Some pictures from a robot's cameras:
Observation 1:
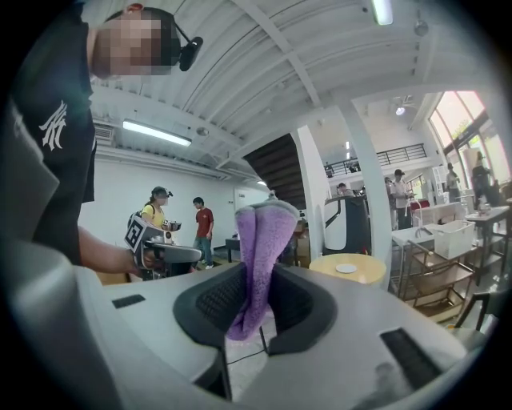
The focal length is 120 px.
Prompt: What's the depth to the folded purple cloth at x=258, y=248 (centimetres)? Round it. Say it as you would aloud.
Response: ten centimetres

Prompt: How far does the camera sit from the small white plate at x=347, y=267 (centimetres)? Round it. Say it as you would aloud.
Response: sixty-nine centimetres

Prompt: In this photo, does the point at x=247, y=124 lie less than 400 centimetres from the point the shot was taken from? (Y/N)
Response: Y

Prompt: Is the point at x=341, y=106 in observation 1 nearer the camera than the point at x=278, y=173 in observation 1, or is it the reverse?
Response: the point at x=341, y=106 in observation 1

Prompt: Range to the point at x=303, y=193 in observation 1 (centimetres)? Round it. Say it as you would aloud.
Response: three hundred twenty-seven centimetres

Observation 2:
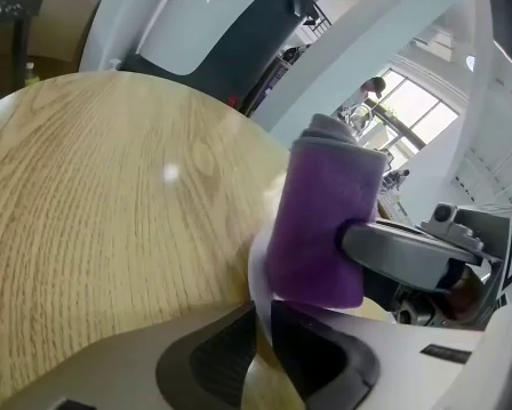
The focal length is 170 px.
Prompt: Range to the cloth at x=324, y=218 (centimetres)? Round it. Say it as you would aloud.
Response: ten centimetres

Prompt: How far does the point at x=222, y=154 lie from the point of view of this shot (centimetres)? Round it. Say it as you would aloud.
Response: twenty-one centimetres

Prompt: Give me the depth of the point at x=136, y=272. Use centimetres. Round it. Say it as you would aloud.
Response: eight centimetres

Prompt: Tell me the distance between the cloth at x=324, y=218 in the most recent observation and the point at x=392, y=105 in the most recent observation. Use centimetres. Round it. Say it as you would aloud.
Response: seven hundred twenty-four centimetres

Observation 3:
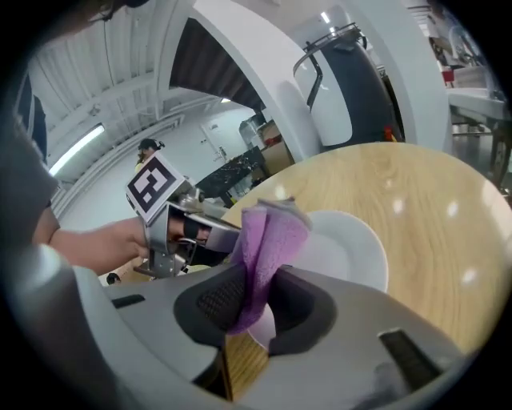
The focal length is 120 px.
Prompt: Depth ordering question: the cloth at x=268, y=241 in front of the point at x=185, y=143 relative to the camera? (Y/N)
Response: Y

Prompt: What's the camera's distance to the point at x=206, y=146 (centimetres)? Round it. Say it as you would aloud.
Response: three hundred sixteen centimetres

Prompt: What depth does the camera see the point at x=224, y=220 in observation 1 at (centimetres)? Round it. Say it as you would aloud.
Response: three hundred eighty-four centimetres

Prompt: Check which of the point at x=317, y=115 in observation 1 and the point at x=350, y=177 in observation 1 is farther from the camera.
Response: the point at x=350, y=177 in observation 1

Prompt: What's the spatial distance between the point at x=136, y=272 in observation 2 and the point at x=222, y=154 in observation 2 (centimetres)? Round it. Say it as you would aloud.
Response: sixteen centimetres

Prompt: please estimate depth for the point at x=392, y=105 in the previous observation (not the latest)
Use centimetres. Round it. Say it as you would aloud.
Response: four hundred fifty centimetres

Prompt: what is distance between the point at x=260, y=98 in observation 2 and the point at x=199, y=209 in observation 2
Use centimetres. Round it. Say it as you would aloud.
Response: one hundred twenty-one centimetres

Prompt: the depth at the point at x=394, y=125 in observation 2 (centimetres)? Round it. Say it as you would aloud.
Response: four hundred fifty centimetres

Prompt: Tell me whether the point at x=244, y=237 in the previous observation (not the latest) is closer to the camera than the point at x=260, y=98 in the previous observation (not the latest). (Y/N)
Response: Y

